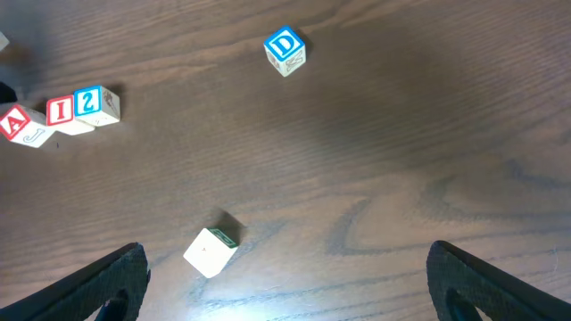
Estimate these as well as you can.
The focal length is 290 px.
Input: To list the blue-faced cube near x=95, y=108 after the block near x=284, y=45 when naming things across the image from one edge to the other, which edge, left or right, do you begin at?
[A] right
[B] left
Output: [A]
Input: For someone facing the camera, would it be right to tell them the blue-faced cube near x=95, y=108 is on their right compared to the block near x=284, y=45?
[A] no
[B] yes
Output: [B]
